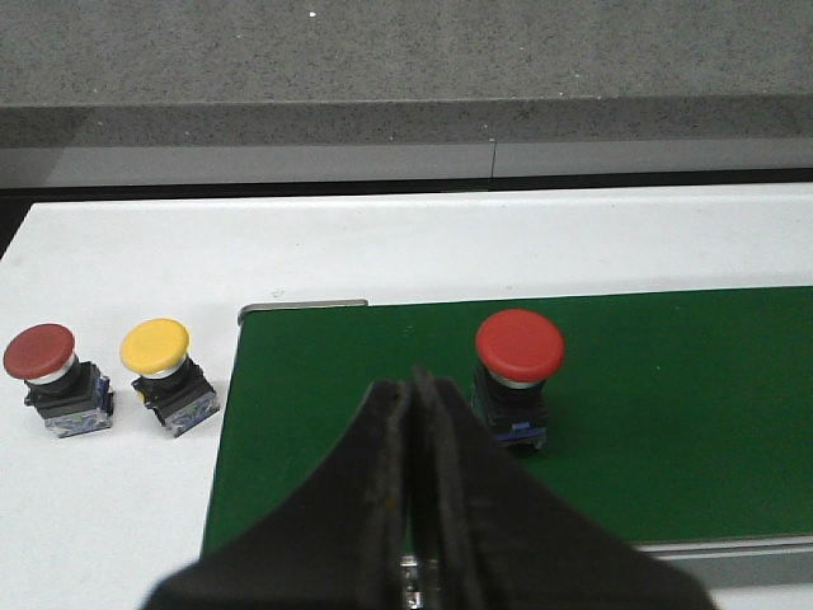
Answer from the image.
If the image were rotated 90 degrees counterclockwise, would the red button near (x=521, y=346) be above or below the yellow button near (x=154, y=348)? above
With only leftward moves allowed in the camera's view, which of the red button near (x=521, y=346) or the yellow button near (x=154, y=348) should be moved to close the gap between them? the red button
